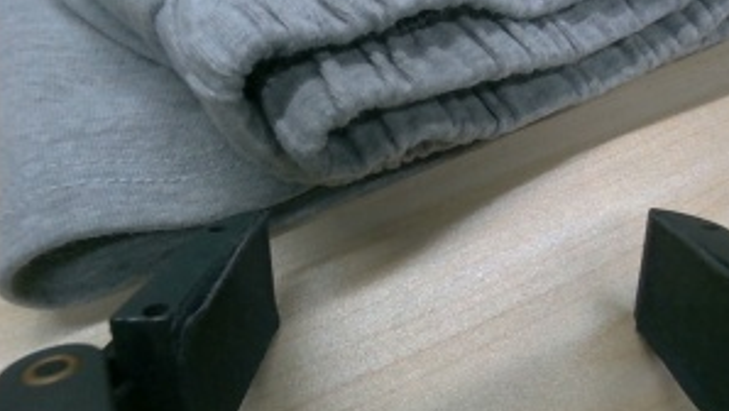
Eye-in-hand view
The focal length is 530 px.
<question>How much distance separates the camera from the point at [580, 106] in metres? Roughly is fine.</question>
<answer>0.13 m.</answer>
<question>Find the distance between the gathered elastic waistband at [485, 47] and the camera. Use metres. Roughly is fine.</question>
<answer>0.10 m.</answer>
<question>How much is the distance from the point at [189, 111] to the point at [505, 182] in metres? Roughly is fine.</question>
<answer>0.07 m.</answer>
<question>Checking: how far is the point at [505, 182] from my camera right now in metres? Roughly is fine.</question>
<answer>0.12 m.</answer>
